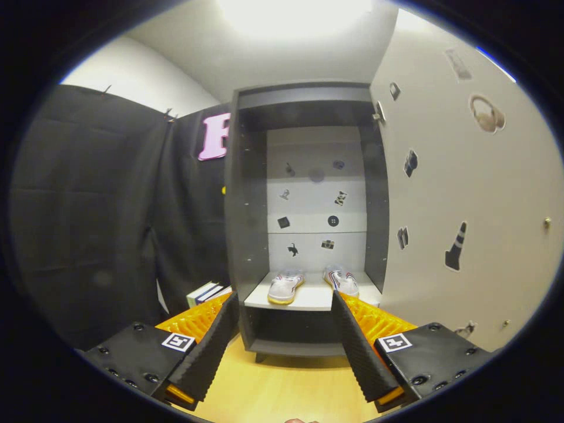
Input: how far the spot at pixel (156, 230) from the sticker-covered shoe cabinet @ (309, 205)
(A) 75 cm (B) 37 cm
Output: A
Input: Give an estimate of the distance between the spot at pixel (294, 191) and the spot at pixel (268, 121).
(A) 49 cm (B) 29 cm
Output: B
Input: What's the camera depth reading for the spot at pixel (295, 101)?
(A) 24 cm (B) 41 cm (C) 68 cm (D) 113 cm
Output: B
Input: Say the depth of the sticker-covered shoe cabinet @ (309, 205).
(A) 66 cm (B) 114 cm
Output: A
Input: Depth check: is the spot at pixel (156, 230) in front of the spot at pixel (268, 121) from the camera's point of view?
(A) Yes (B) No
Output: B
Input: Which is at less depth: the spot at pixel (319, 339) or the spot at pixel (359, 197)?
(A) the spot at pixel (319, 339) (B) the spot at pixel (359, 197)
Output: A
